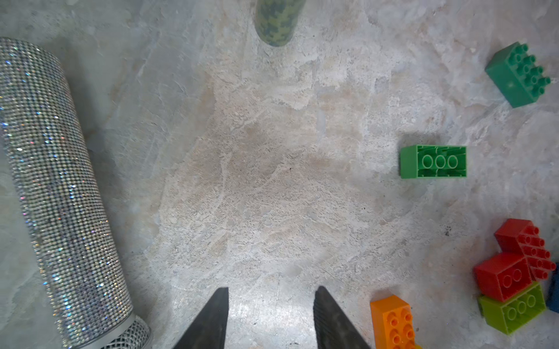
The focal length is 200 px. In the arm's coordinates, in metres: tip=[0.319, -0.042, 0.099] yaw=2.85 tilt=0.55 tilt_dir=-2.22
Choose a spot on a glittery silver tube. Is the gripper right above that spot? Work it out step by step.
Glittery silver tube: pixel (54, 181)
Spot straight below the gripper: (252, 245)
Error right in the image ≈ -0.130 m
Error up in the image ≈ 0.054 m
Image right, in the arm's axes = (cos(yaw), sin(yaw)) = (cos(2.85), sin(2.85)) = (-0.958, 0.287)
Image up, in the arm's axes = (-sin(yaw), cos(yaw)) = (-0.287, -0.958)
Move = error right · image right + error up · image up = -0.130 · (-0.958, 0.287) + 0.054 · (-0.287, -0.958) = (0.109, -0.089) m
New position = tip + move = (0.319, -0.042) + (0.109, -0.089) = (0.428, -0.131) m
Distance to move = √(0.109² + (-0.089)²) = 0.141 m
Lined up (within 0.02 m)? 0.141 ≥ 0.02, so no
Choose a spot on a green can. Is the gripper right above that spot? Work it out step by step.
Green can: pixel (276, 20)
Spot straight below the gripper: (252, 245)
Error right in the image ≈ 0.016 m
Error up in the image ≈ 0.178 m
Image right, in the arm's axes = (cos(yaw), sin(yaw)) = (cos(2.85), sin(2.85)) = (-0.958, 0.287)
Image up, in the arm's axes = (-sin(yaw), cos(yaw)) = (-0.287, -0.958)
Move = error right · image right + error up · image up = 0.016 · (-0.958, 0.287) + 0.178 · (-0.287, -0.958) = (-0.066, -0.166) m
New position = tip + move = (0.319, -0.042) + (-0.066, -0.166) = (0.253, -0.208) m
Distance to move = √((-0.066)² + (-0.166)²) = 0.179 m
Lined up (within 0.02 m)? 0.179 ≥ 0.02, so no
